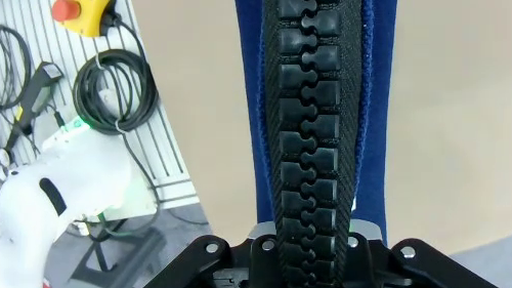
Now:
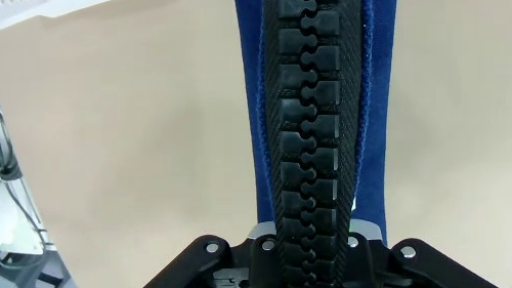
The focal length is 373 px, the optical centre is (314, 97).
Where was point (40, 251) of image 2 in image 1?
[153, 210]
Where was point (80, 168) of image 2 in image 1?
[222, 67]
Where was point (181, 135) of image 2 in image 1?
hidden
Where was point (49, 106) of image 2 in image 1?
[194, 13]
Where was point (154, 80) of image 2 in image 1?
out of view
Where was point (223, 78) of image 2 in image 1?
out of view
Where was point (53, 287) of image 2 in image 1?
out of view
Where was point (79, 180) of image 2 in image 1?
[220, 80]
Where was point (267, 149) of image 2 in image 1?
on the gripper
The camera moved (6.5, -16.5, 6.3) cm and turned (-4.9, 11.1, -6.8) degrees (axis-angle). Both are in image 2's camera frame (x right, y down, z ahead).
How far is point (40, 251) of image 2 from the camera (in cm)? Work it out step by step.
Match in image 1: (153, 210)
Lens distortion: too large to triangulate
Estimated depth ≈ 50.2 cm
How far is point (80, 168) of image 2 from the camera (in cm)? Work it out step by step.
Match in image 1: (222, 67)
Lens distortion: too large to triangulate
Estimated depth ≈ 33.7 cm
